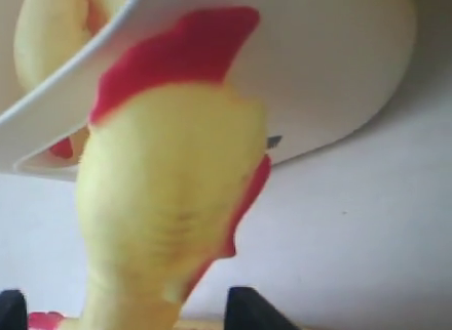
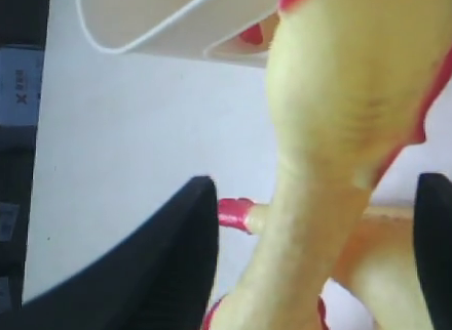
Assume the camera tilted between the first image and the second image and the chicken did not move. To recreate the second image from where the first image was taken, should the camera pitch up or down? down
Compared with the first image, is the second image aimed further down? yes
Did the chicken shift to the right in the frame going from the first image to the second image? yes
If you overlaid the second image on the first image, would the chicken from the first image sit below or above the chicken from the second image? below
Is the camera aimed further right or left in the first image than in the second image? right
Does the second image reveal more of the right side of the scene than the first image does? no
